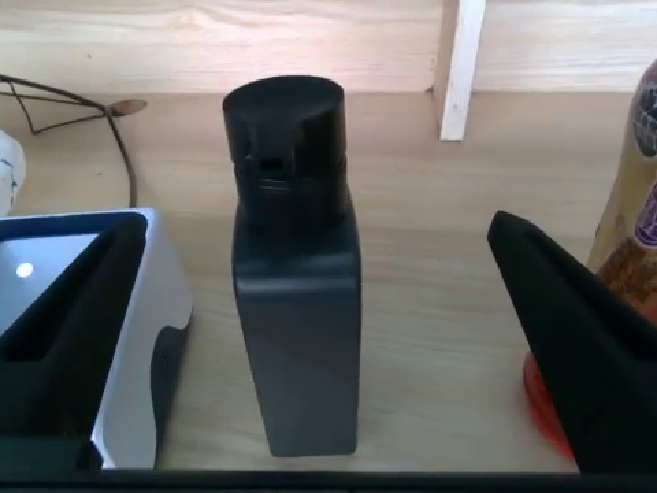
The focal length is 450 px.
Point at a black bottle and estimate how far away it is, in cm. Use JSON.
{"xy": [296, 329], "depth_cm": 12.8}
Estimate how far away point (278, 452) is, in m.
0.18
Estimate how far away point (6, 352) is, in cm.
7.6
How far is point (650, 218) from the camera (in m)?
0.12
